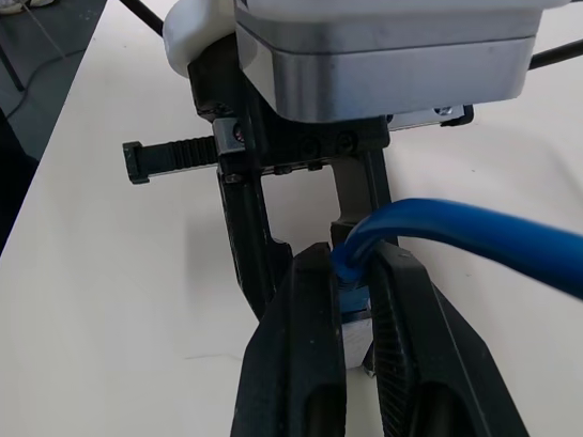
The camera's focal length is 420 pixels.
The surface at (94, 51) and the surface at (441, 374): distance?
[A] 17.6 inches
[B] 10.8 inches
[B] 10.8 inches
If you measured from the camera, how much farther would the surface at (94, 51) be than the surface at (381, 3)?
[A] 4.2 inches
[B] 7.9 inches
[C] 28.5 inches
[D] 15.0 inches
[B] 7.9 inches
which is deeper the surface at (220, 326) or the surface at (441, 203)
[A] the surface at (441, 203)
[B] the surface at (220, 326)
[B] the surface at (220, 326)
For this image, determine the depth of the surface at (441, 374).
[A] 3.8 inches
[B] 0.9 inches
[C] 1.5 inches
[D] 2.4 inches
[D] 2.4 inches
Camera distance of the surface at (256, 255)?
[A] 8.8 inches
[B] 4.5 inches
[B] 4.5 inches
